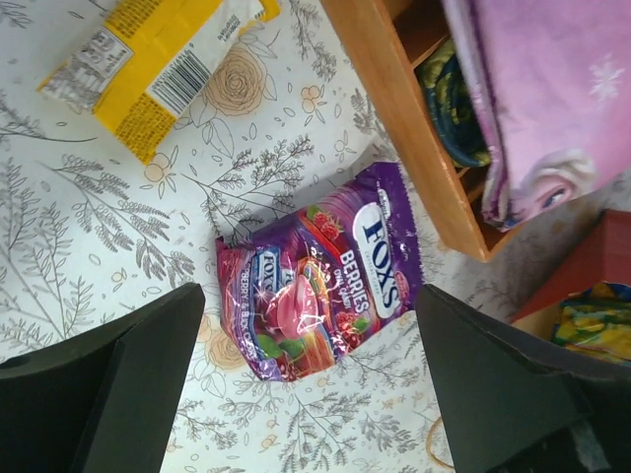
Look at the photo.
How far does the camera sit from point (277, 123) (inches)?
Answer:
9.7 in
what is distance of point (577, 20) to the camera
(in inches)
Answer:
8.9 in
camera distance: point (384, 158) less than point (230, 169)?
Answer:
nope
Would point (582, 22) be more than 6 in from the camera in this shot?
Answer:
yep
